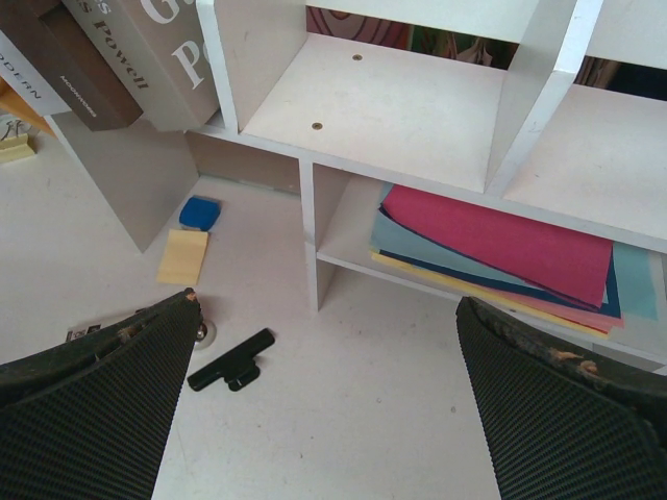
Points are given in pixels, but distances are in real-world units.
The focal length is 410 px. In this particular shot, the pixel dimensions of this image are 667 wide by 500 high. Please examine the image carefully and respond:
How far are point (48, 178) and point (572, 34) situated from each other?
0.680 m

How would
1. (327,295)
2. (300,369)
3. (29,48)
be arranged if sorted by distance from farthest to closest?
(327,295)
(300,369)
(29,48)

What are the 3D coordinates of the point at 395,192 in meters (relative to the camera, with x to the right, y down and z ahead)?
(0.063, -0.062, 0.409)

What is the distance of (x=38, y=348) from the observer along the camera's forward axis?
46.2 centimetres

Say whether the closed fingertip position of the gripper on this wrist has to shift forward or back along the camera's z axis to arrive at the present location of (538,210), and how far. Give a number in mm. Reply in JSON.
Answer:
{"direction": "forward", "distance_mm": 111}

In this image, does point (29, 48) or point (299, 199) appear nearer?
point (29, 48)

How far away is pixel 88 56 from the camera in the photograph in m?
0.247

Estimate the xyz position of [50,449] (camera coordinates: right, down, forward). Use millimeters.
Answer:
(-49, 34, 72)

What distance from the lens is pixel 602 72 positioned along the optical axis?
1.279ft

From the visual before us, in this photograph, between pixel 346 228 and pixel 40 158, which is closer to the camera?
pixel 346 228

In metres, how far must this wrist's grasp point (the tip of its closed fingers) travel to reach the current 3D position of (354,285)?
0.363

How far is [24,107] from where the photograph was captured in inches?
23.12

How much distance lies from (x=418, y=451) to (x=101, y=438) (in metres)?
0.379

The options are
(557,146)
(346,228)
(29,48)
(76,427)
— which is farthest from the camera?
(346,228)

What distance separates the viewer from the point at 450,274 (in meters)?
0.368

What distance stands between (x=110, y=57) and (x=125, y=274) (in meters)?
0.330

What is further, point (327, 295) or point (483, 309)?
point (327, 295)

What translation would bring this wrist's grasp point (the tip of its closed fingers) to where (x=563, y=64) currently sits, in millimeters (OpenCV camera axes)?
(110, -107, 42)

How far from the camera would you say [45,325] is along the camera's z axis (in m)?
0.477

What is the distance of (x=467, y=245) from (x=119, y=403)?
337 mm

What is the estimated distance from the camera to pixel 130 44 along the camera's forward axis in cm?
23.6

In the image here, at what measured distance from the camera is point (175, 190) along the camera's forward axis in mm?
566

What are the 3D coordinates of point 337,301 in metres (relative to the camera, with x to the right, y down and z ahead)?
(0.006, 0.056, 0.498)

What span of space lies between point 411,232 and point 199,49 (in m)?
0.231

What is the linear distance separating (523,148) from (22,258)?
59.4 centimetres

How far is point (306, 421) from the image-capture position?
421mm

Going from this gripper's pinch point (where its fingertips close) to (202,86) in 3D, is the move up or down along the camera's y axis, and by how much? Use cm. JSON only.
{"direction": "up", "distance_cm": 12.7}
